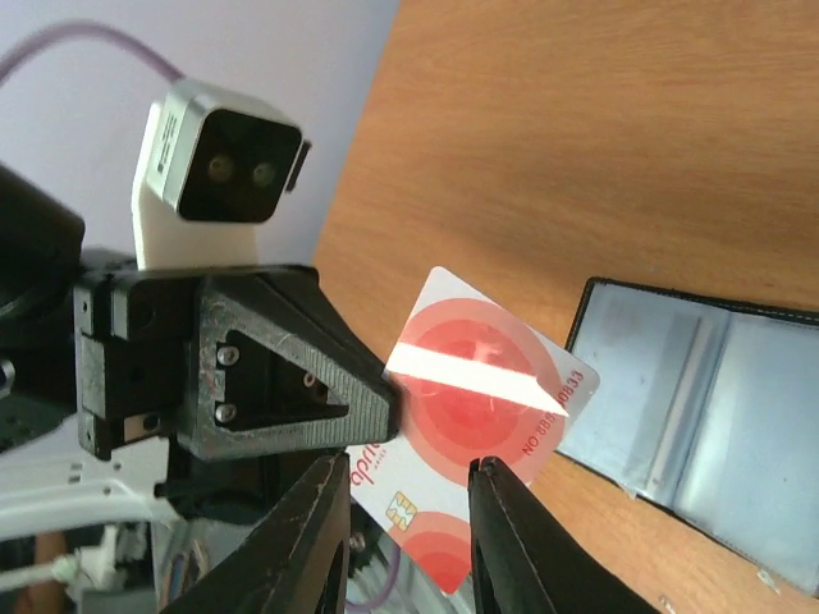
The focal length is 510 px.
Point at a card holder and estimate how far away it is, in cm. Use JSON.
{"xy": [700, 418], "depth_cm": 22.3}
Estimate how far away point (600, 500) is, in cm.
26.4
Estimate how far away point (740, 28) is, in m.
0.255
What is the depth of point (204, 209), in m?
0.174
